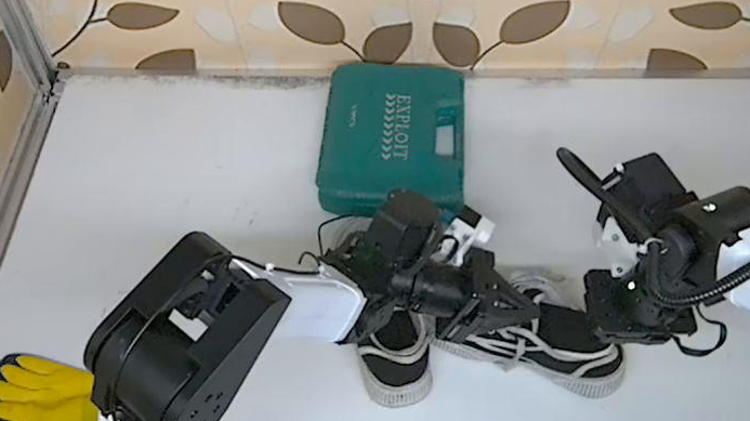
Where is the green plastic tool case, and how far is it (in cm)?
(391, 130), 109.2 cm
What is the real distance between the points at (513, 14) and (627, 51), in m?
0.200
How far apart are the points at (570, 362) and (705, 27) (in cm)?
60.5
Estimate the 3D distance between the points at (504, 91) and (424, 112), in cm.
16.8
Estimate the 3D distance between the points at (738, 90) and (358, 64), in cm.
58.3
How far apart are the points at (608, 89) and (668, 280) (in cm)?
61.0
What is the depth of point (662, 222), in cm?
64.5
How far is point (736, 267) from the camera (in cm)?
58.6
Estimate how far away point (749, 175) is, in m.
1.112
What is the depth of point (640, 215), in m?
0.706
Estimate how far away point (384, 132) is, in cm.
109.1
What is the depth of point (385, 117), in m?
1.108
